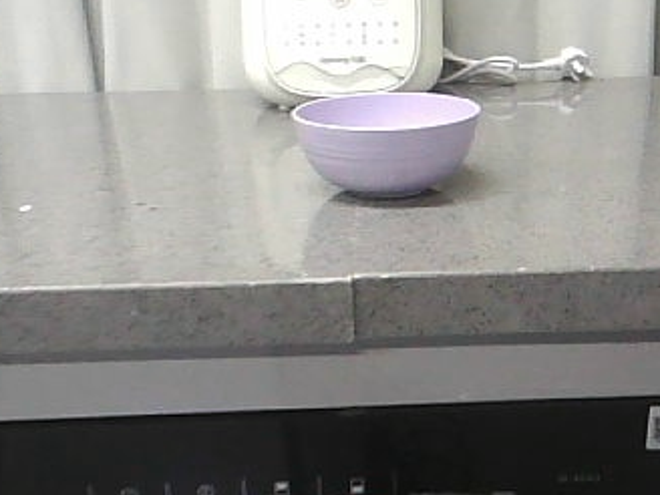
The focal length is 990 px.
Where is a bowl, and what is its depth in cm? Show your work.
Position in the image: (395, 143)
Edge pixels: (300, 144), (471, 144)
Size in the image = 471 - 300 = 171 px
True size: about 11.8 cm
Distance = focal length * true size / size in the image = 990 * 11.8 / 171 = 68.3 cm
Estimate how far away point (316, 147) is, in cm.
68.1
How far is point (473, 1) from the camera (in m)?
1.14
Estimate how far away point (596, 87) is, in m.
1.10
